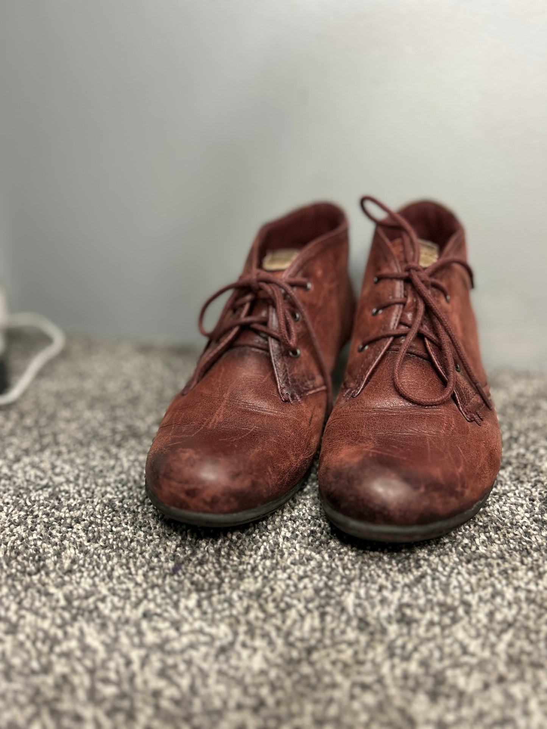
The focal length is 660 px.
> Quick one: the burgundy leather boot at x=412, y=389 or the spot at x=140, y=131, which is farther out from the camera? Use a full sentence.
Out of the spot at x=140, y=131 and the burgundy leather boot at x=412, y=389, the one further from the camera is the spot at x=140, y=131.
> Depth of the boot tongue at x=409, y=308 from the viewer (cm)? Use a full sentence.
In camera coordinates, the boot tongue at x=409, y=308 has a depth of 40.7 cm.
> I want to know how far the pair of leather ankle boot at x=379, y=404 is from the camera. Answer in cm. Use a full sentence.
The depth of the pair of leather ankle boot at x=379, y=404 is 37.7 cm.
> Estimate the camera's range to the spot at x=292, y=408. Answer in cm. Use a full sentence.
Relative to the camera, the spot at x=292, y=408 sits at a depth of 38.8 cm.
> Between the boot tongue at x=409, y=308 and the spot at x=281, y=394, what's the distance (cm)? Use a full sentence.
The spot at x=281, y=394 lies at a distance from the boot tongue at x=409, y=308 of about 9.6 cm.
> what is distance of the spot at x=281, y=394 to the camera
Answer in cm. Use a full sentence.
The photo places the spot at x=281, y=394 at a depth of 39.0 cm.
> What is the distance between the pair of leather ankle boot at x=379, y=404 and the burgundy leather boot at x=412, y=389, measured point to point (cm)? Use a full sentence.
The segment joining the pair of leather ankle boot at x=379, y=404 and the burgundy leather boot at x=412, y=389 has a length of 2.1 cm.
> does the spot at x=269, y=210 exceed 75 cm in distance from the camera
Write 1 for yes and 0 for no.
0
